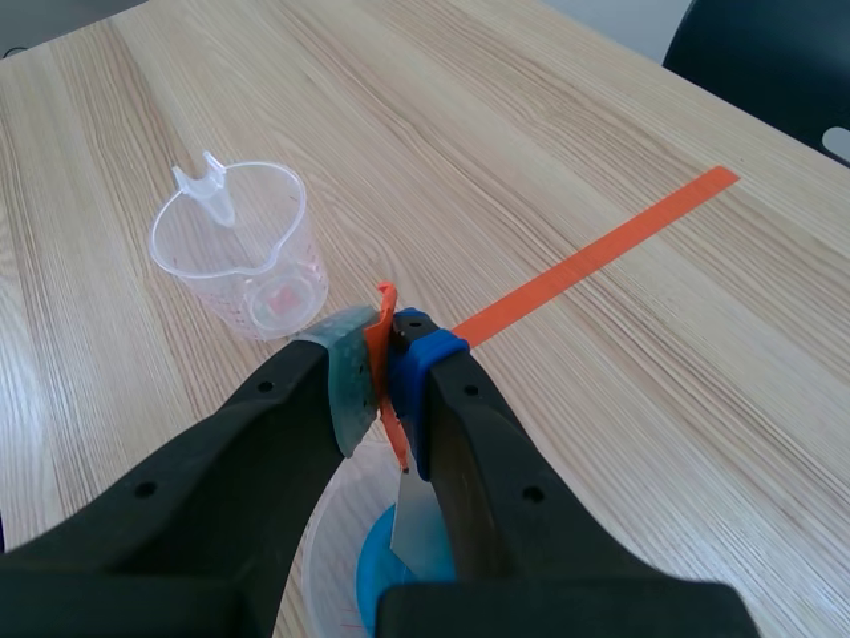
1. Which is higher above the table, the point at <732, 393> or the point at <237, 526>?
the point at <237, 526>
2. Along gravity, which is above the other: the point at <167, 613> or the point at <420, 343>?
the point at <167, 613>
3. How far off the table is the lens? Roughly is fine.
29 cm
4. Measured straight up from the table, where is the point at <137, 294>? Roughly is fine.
0 cm
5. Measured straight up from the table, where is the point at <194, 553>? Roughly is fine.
22 cm
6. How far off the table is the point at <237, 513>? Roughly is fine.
21 cm
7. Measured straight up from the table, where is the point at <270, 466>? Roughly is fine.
21 cm
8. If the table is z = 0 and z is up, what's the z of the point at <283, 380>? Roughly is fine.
21 cm
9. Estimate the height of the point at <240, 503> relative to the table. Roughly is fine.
21 cm
